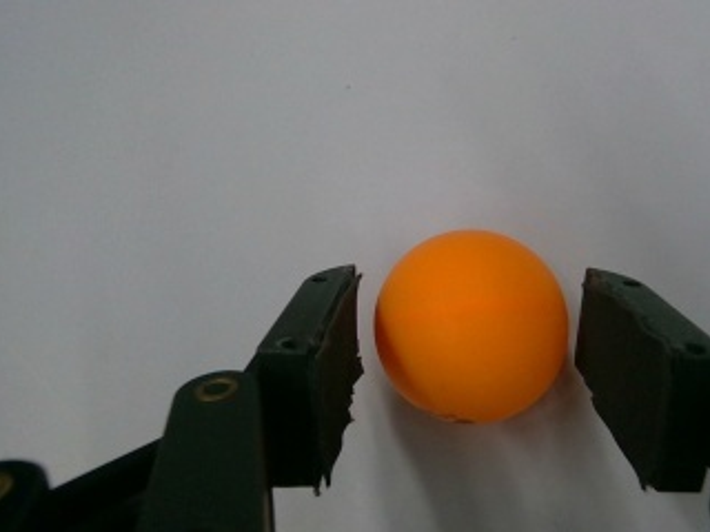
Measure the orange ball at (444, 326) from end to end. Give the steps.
True size ≈ 3.4 cm
Edges: (376, 326), (566, 326)
Size in the image = 566 - 376 = 190 px
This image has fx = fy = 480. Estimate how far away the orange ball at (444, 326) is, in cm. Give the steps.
Distance from the camera = focal length · true size / size in the image = 480 · 3.4 / 190 = 8.6 cm
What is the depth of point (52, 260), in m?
0.146
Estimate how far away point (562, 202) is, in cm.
13.1
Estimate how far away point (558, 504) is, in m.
0.106
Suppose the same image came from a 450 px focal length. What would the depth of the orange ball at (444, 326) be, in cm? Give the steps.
Distance from the camera = focal length · true size / size in the image = 450 · 3.4 / 190 = 8.1 cm
